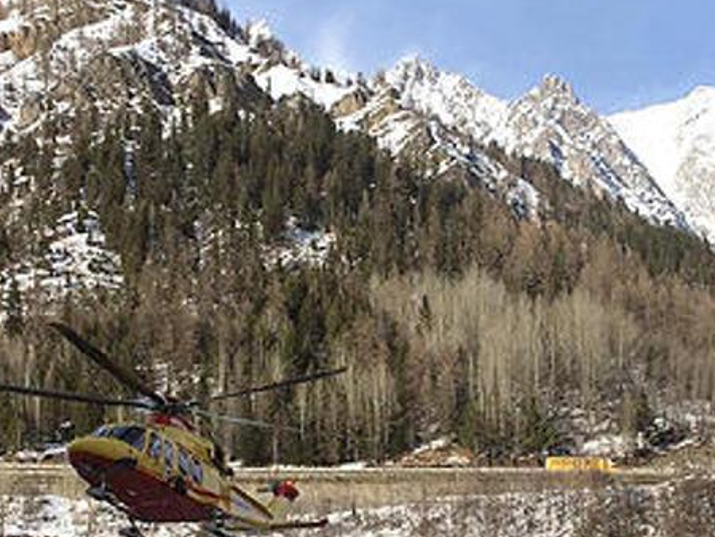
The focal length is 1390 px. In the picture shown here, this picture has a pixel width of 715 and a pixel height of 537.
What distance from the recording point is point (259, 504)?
3761 centimetres

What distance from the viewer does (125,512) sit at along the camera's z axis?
32.9 meters

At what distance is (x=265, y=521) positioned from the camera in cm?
3774

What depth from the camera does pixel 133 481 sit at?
31.1m

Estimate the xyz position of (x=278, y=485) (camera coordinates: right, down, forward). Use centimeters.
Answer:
(-237, 650, 4182)

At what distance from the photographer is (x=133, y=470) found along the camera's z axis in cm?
3087

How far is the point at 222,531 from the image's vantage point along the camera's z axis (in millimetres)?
35875

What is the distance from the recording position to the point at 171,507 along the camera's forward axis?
32.5 metres

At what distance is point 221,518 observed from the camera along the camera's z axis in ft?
114

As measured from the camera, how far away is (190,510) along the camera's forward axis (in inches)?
1305
